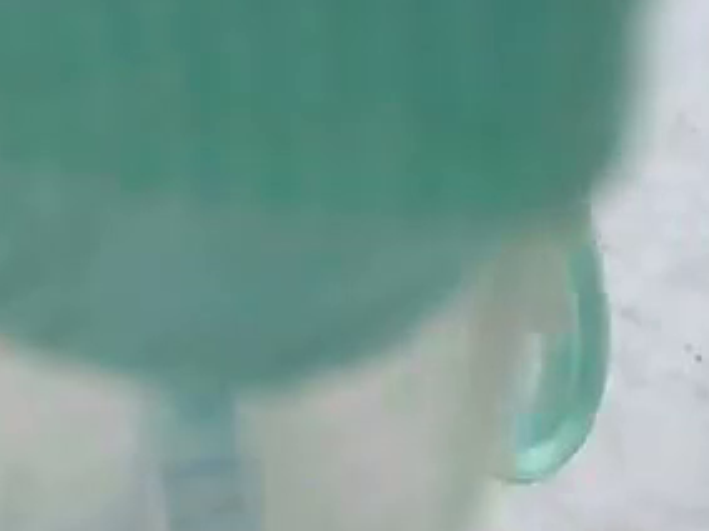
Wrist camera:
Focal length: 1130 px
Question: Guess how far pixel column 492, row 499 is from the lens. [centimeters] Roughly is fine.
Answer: 24 centimeters

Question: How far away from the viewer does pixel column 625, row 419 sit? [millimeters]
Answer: 247 millimeters

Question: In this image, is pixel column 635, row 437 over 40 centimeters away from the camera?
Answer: no

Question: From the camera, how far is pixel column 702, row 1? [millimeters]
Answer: 333 millimeters

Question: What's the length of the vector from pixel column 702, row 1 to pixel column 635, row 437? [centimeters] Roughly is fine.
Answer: 15 centimeters

